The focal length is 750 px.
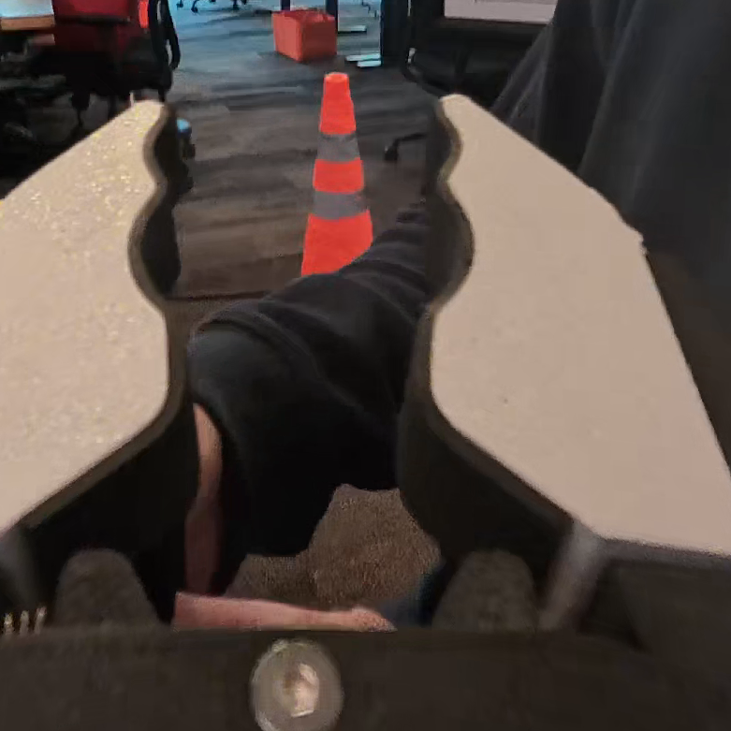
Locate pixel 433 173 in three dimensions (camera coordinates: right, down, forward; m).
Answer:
(0.011, -0.033, 0.123)

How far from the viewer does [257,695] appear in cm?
5.7

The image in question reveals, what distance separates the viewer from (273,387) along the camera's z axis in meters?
0.301

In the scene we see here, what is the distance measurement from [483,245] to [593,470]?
3.1cm

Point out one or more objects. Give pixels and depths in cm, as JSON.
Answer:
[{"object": "orange cone", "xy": [337, 184], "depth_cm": 147.2}, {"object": "dark sleeve", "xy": [308, 378], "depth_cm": 30.9}]

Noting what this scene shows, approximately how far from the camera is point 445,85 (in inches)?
97.67

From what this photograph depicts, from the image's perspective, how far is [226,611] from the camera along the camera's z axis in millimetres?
219

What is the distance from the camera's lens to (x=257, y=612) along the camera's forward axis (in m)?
0.226

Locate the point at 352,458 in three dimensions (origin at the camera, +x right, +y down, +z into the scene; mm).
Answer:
(-7, 32, 324)

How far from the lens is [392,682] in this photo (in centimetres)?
5.7

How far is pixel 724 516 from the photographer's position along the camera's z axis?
71 millimetres

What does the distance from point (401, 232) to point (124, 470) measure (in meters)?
0.343

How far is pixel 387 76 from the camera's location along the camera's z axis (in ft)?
13.691

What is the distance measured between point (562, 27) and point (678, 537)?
326 millimetres
